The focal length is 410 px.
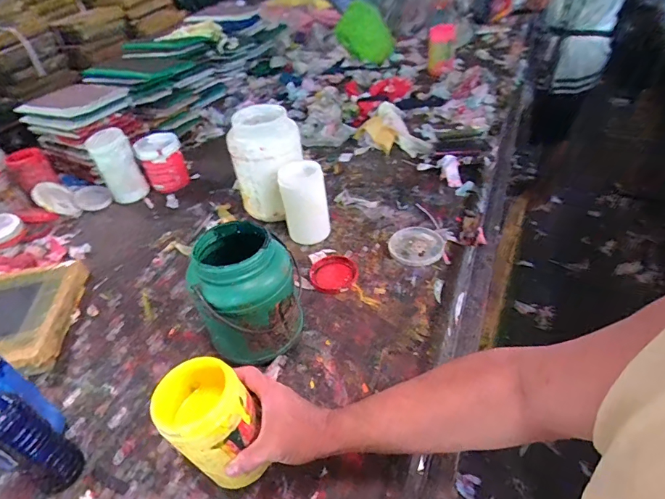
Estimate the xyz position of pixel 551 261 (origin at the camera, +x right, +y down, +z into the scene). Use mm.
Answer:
(1065, 58, 2005)

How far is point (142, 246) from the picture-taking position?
97.6cm

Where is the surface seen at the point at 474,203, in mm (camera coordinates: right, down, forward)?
(346, -112, 1005)

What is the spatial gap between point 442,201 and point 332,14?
1.459 meters

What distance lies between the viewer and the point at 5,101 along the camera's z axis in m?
1.563

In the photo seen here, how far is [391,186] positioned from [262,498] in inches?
29.96

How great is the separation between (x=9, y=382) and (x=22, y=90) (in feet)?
4.883

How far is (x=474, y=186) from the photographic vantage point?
1040 mm

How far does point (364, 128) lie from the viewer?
1.217 m

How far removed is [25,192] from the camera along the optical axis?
3.475ft

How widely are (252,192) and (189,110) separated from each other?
604mm

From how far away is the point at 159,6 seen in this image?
205.9 centimetres

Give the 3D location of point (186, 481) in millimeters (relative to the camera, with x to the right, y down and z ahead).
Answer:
(-198, 316, 561)

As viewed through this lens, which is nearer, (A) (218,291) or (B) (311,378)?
(A) (218,291)

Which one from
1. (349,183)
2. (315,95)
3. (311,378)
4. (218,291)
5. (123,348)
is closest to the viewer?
(218,291)

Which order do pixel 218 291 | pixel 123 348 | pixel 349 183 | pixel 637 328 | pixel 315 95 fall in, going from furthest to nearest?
pixel 315 95 → pixel 349 183 → pixel 123 348 → pixel 218 291 → pixel 637 328

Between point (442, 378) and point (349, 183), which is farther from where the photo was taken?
point (349, 183)

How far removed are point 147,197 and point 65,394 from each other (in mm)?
602

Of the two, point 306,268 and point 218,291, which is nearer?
point 218,291

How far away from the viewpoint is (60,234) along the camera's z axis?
101.3 centimetres

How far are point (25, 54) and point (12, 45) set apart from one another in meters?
0.042

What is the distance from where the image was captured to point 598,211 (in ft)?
7.270

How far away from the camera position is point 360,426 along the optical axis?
47.4cm
